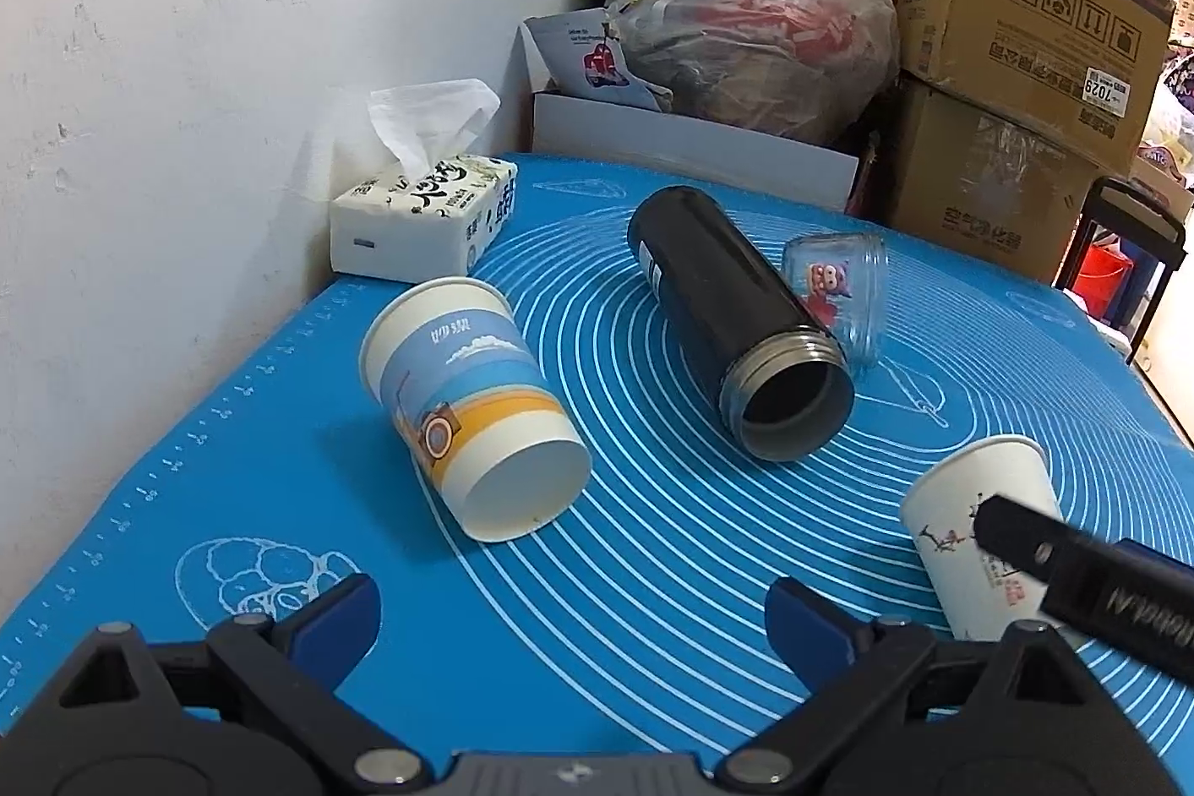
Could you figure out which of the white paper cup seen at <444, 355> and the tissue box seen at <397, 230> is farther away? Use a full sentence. Between the white paper cup seen at <444, 355> and the tissue box seen at <397, 230>, the one lying at greater depth is the tissue box.
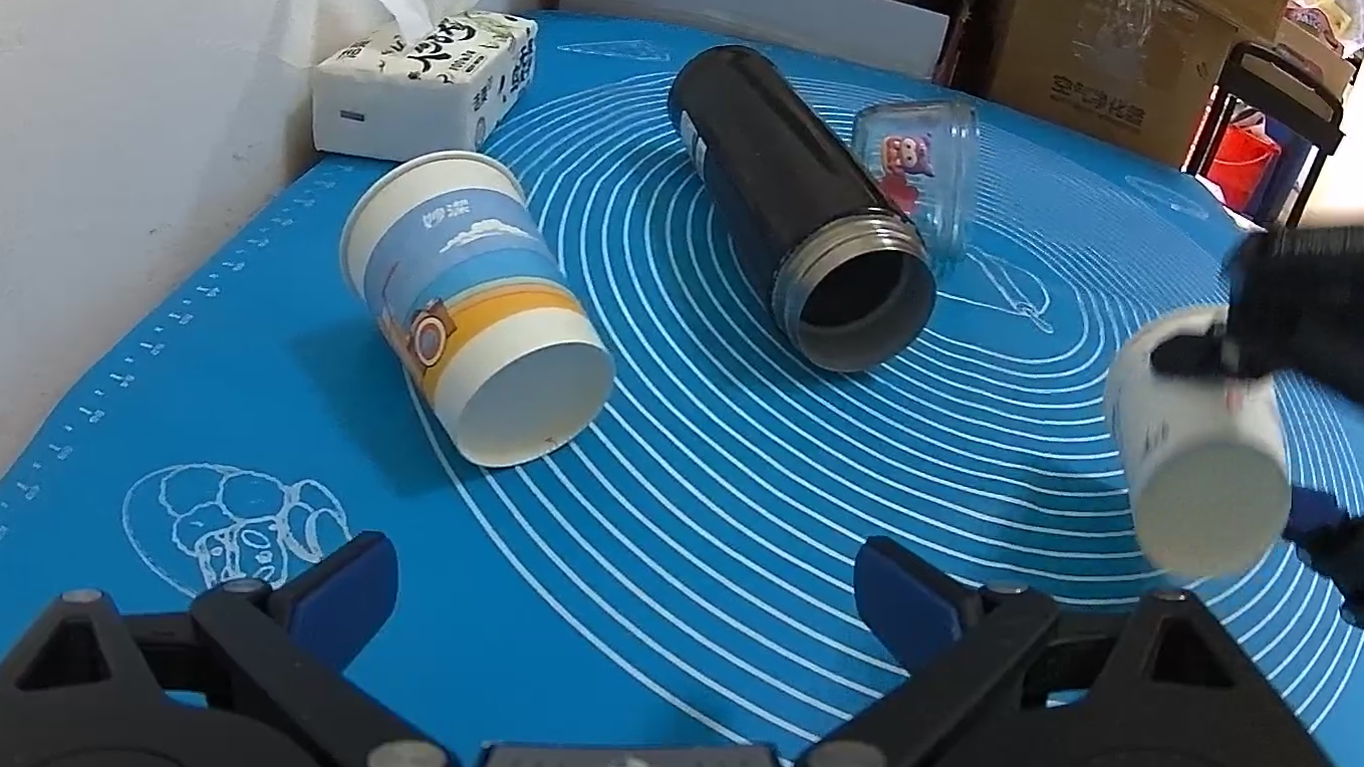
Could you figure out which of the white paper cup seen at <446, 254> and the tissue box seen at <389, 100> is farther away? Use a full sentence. Between the white paper cup seen at <446, 254> and the tissue box seen at <389, 100>, the one lying at greater depth is the tissue box.
